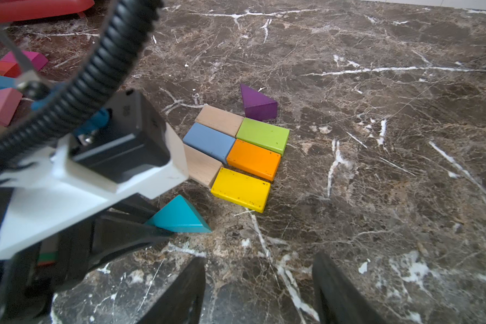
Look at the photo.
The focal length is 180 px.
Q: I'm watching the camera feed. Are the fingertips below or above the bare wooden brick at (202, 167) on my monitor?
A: Below.
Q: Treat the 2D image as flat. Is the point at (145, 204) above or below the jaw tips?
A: Above.
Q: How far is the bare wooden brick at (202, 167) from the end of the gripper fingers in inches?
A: Roughly 5.5 inches.
